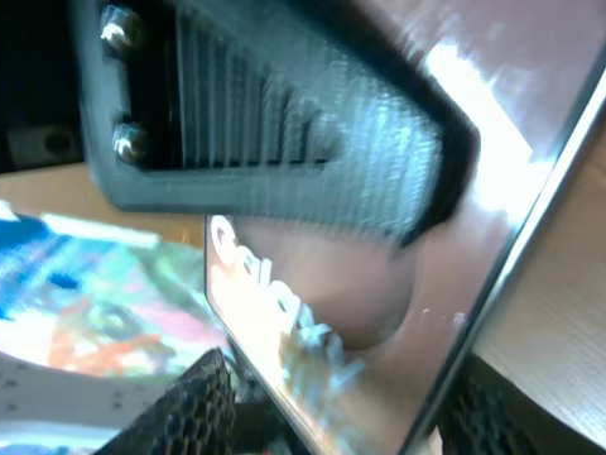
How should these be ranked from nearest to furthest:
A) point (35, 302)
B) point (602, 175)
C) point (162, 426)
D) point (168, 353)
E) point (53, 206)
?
point (162, 426) → point (602, 175) → point (53, 206) → point (35, 302) → point (168, 353)

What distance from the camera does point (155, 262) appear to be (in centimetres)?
101.4

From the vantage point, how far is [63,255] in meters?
0.93

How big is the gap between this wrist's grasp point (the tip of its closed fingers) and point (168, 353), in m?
1.16

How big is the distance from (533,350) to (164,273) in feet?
2.98

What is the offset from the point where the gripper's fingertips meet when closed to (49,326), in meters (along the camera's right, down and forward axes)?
(-0.602, 0.200, 0.895)

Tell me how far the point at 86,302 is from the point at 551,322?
3.286 ft

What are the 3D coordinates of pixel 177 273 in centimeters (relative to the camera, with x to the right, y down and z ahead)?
(-31.5, 11.6, 104.6)

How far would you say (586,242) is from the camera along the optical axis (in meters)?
0.27

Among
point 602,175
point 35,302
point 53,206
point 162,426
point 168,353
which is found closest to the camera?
point 162,426

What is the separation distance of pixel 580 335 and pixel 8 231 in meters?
1.00

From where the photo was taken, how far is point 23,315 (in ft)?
3.13

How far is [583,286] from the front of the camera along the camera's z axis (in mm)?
261

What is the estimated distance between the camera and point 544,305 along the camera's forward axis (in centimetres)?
28.1

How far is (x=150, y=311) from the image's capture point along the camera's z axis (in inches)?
42.05

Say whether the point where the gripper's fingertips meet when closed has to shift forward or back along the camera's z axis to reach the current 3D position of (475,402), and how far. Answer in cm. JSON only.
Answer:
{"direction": "back", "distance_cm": 2.0}

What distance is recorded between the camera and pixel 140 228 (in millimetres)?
963

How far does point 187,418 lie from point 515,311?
0.949ft

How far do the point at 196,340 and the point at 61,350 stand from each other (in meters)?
0.32

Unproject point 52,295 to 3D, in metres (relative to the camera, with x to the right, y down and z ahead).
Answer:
(-0.573, 0.155, 0.958)

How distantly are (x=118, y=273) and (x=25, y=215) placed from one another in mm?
228

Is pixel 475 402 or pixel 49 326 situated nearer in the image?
pixel 475 402

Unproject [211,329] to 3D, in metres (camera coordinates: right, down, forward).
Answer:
(-0.253, 0.283, 1.154)

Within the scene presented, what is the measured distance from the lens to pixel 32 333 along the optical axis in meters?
0.98

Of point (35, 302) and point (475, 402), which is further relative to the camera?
point (35, 302)

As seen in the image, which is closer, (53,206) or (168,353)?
(53,206)

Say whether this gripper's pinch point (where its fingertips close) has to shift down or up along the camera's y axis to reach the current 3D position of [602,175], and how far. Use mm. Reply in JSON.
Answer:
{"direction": "up", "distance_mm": 70}
